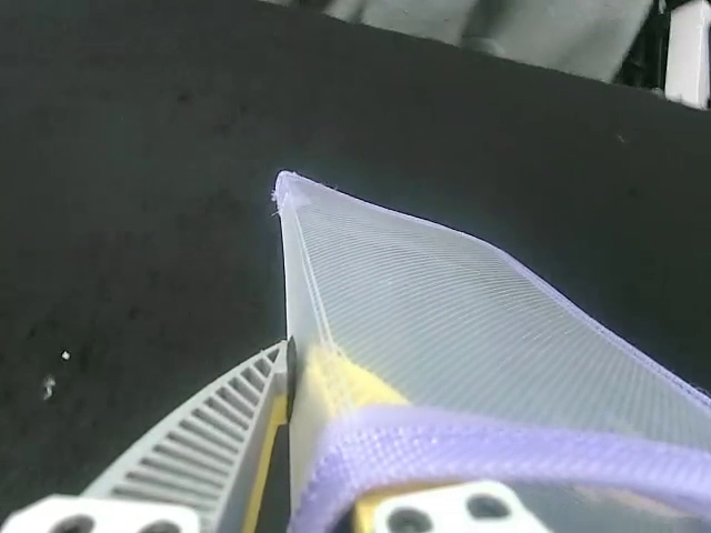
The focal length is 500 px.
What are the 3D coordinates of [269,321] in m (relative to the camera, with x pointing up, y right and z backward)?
(-0.034, -0.041, -0.282)

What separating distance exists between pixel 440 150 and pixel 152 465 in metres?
0.263

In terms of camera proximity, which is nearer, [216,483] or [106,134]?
[216,483]

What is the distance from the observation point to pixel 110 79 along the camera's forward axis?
30.5 cm

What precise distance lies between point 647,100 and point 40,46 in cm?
37.8

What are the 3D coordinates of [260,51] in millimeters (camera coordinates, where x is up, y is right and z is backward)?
(129, -51, -314)

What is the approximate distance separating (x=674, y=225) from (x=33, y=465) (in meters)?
0.385

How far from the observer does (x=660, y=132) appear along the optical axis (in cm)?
31.8

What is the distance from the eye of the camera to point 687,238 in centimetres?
30.6

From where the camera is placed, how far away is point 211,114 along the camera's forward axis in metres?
0.305

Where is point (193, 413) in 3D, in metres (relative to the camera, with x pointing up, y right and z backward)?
(-0.029, -0.028, -0.094)

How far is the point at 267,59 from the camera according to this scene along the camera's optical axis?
0.314 meters

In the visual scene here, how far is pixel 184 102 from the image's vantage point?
305 millimetres

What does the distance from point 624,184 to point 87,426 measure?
1.105 feet

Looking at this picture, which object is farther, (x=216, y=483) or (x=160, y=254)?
(x=160, y=254)

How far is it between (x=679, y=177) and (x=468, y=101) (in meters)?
0.138

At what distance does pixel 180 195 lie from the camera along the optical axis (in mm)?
294

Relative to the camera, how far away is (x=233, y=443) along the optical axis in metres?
0.090

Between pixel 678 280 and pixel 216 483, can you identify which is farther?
pixel 678 280

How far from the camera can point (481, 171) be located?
30.7cm

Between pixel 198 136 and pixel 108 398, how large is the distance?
0.155 meters
